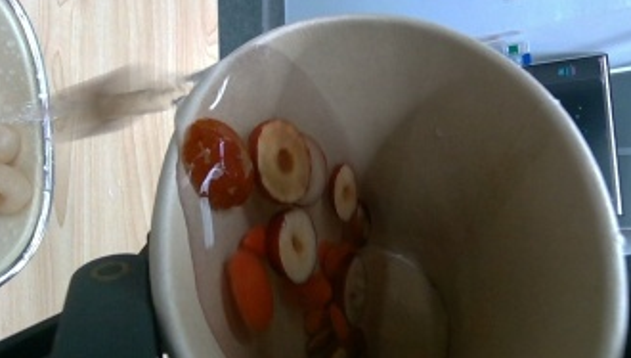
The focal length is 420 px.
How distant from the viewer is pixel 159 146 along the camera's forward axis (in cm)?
40.4

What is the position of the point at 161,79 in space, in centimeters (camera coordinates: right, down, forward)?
(-15.2, -9.8, 40.8)

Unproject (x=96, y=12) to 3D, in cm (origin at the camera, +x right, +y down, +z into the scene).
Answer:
(-18.6, -14.1, 34.8)

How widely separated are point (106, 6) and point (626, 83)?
1.998 meters

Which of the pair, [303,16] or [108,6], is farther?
[303,16]

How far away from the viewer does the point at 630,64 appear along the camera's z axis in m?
1.643

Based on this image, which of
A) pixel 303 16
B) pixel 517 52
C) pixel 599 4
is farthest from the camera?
pixel 303 16

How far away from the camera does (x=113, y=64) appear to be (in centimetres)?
36.2

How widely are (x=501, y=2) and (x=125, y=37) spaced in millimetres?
1265

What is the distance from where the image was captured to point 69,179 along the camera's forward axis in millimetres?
324

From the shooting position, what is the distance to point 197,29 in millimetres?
457

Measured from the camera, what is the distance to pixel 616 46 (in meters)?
1.451

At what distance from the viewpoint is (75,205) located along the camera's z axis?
327mm

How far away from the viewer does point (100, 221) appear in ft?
1.133

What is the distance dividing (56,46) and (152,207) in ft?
0.511

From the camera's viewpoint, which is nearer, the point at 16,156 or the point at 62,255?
the point at 16,156

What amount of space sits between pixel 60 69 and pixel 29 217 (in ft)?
0.617
